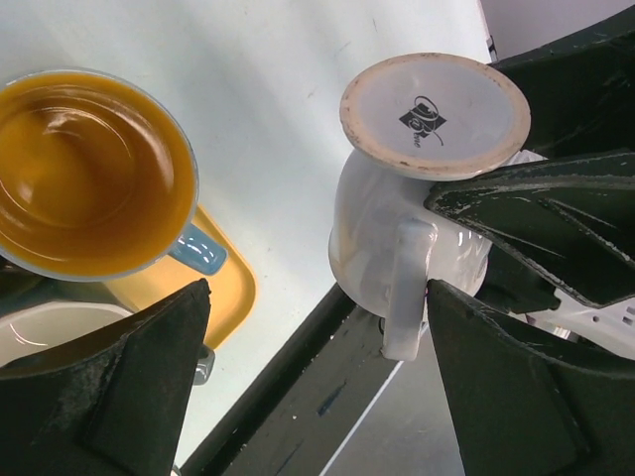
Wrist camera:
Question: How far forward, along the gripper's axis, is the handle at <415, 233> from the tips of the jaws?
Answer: 9 millimeters

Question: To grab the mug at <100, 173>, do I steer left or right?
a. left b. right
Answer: a

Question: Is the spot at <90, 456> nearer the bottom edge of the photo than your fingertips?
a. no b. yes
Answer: b

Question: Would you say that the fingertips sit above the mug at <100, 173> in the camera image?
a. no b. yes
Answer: a

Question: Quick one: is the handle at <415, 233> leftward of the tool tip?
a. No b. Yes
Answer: a

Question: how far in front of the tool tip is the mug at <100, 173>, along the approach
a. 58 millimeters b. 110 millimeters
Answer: b

